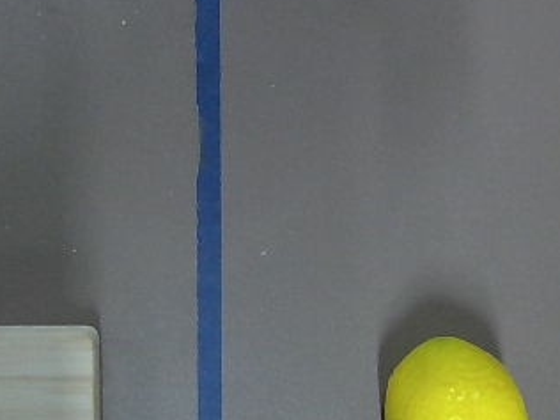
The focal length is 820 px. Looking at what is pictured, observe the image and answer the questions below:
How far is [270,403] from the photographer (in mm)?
345

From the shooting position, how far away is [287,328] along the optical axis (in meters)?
0.343

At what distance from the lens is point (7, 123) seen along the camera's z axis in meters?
0.327

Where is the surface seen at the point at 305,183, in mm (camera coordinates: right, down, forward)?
(10, -11, 337)

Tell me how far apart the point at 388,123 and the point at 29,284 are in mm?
161

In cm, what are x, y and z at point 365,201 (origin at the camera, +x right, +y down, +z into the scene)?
(3.5, -0.4, 33.9)

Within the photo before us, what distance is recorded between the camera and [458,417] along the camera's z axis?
12.13 inches

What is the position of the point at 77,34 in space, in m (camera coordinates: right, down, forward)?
(-0.082, -0.071, 0.325)

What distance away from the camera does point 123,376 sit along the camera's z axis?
13.38 inches

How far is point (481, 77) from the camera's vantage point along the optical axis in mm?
337

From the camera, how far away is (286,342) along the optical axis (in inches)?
13.51

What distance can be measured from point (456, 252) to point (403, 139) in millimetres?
52

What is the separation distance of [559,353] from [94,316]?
0.194 m

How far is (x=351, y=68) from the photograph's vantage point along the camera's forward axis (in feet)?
1.094

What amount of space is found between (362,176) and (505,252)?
68 millimetres

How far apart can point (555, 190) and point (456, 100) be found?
0.056m

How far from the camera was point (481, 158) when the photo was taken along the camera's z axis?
34.1cm

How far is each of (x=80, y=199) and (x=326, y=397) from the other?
0.131 meters
